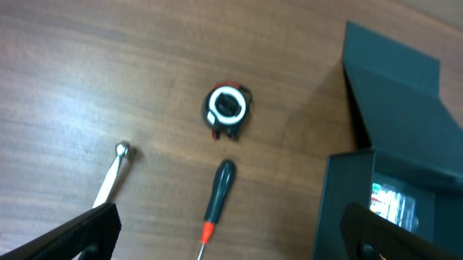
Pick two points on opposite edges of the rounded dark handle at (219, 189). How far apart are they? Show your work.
Actual span ≈ 7.3 cm
Endpoints: (209, 221), (230, 160)
Span in pixels = √((230 − 209)² + (221 − 160)²) = 65 px
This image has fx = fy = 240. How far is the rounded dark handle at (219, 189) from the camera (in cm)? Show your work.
Distance from the camera = focal length × actual span ÷ span in pixels = 240 × 7.3 ÷ 65 = 27.0 cm
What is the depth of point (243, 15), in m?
0.352
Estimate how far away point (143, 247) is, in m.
0.262
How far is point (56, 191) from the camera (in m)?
0.253
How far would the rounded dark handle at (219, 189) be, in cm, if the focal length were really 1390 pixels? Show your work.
Distance from the camera = focal length × actual span ÷ span in pixels = 1390 × 7.3 ÷ 65 = 156.1 cm
